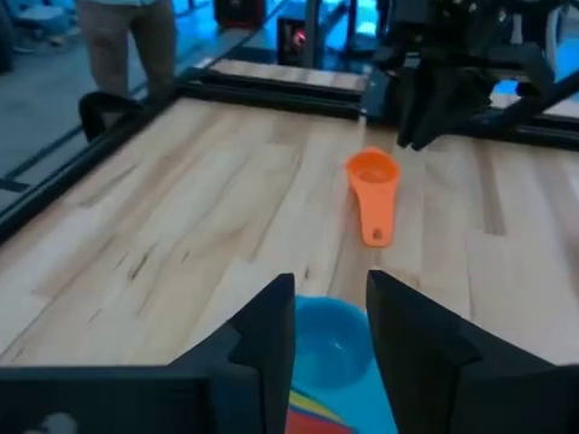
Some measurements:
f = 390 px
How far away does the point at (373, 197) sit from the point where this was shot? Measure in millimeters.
419 millimeters
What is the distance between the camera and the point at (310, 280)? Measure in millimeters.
362 millimeters
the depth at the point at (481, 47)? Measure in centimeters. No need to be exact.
33 centimeters
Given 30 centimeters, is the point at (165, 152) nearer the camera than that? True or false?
False
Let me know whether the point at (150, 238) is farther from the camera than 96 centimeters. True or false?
False
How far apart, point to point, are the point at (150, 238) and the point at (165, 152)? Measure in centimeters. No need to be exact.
17 centimeters
